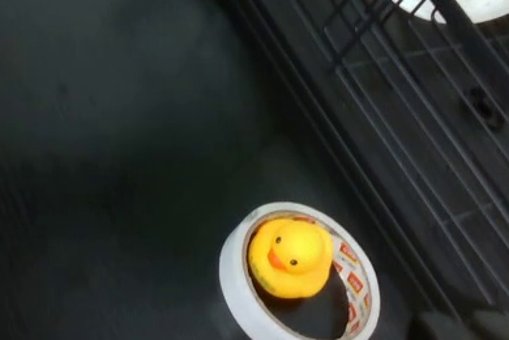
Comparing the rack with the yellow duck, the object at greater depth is the rack.
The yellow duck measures 4.8cm across.
